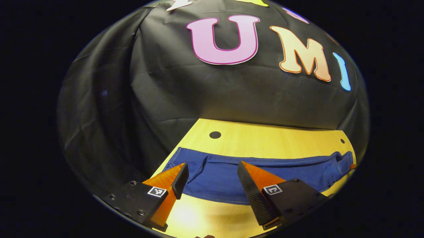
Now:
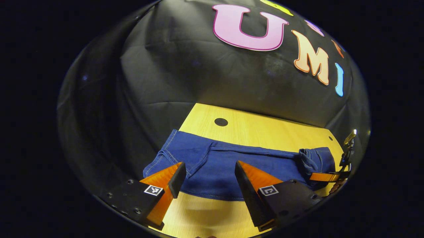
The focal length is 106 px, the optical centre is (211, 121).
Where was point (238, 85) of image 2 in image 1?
[228, 100]
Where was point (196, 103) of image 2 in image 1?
[198, 119]
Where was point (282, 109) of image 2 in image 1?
[279, 117]
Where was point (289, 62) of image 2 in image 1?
[273, 67]
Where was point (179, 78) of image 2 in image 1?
[180, 100]
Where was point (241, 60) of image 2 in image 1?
[225, 77]
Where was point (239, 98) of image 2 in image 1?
[232, 112]
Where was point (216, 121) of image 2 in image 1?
[210, 134]
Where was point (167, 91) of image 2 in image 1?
[173, 110]
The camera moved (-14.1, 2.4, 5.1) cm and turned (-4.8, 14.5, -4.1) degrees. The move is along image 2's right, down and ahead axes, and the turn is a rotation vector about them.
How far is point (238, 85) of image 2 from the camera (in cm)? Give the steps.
Same point in image 1: (228, 100)
Lens distortion: too large to triangulate
Estimated depth ≈ 39.6 cm
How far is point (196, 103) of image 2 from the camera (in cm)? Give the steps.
Same point in image 1: (198, 119)
Lens distortion: small
Without the rotation = (198, 119) rotated by (4.8, -14.5, 4.1) degrees = (170, 108)
Shift in x = 170 - 196 = -26 px
Pixels from centre = 170 - 211 = -41 px
Depth = (focal length × move right - pixels from centre × move ahead) / shift = (106 × (-14.1) - (-41) × 5.1) / (-26) = (-1494.6 - (-209.1)) / (-26) = -1285.5 / (-26) = 49.4 cm
